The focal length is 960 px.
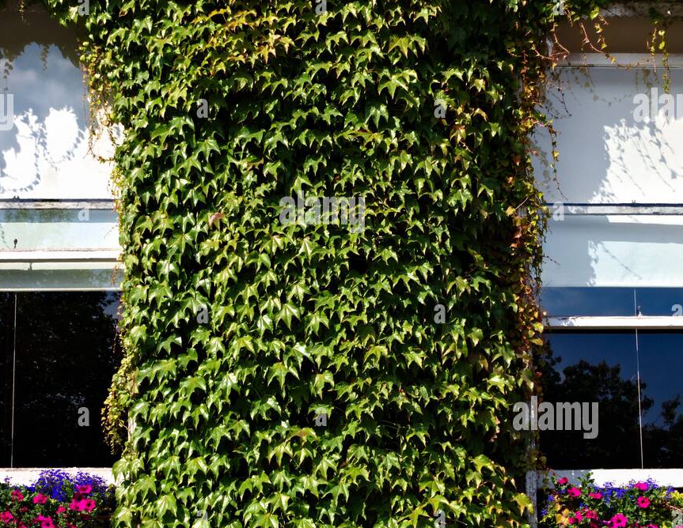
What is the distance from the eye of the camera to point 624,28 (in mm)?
6469

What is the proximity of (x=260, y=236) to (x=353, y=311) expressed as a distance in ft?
2.34

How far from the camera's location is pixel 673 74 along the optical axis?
6496 millimetres

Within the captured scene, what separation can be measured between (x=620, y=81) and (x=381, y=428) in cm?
287

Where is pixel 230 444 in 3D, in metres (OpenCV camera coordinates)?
(-0.65, 1.06, 5.65)

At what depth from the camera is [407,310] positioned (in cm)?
576

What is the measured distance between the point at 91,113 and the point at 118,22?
0.62 metres

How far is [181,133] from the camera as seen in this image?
228 inches

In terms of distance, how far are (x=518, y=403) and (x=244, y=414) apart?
5.41 feet

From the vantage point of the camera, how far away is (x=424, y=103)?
232 inches

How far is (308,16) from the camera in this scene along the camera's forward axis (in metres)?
5.86

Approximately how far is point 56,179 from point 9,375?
1.29m

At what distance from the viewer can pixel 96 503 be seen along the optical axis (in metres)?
5.74

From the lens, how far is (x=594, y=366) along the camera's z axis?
6189 mm

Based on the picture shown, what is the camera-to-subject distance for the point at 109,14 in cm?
597

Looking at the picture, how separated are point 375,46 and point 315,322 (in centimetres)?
170

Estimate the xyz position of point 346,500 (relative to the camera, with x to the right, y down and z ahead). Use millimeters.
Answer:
(26, 1355, 5531)

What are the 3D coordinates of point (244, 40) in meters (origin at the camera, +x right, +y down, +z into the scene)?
(-0.59, -1.36, 5.81)
